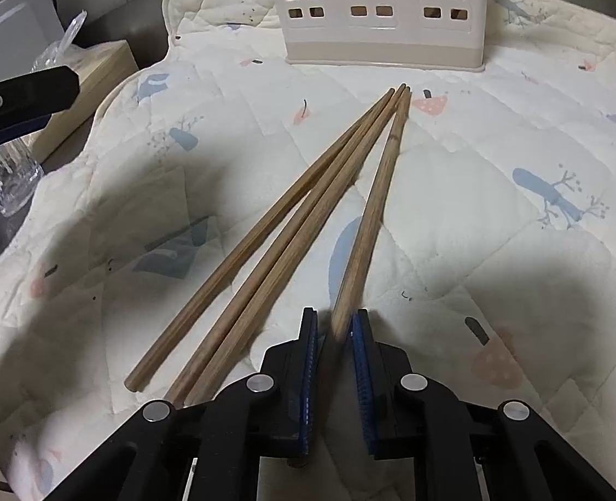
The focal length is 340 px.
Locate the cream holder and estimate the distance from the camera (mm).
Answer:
(382,22), 227 mm

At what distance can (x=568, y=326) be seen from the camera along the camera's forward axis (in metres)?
0.103

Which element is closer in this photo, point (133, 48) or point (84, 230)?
point (84, 230)

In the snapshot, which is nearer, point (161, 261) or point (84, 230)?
point (161, 261)

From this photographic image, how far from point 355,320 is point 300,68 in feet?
0.854

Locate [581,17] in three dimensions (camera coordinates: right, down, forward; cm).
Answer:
(29.4, -25.2, 20.4)

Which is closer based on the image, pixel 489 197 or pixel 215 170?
pixel 489 197

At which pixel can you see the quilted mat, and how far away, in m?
(579, 126), 0.173 m

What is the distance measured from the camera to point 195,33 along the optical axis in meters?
0.367

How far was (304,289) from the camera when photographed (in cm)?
14.1

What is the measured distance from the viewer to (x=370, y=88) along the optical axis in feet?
0.782

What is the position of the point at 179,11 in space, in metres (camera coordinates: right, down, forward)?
(-0.181, -0.318, 0.348)

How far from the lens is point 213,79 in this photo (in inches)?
12.05

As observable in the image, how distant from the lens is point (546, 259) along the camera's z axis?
0.124m

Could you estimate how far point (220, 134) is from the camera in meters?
0.233

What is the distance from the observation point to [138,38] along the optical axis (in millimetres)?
417

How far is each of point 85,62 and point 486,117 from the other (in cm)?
52.7

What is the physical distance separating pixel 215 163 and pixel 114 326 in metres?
0.121

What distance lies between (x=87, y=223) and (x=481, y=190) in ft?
0.831
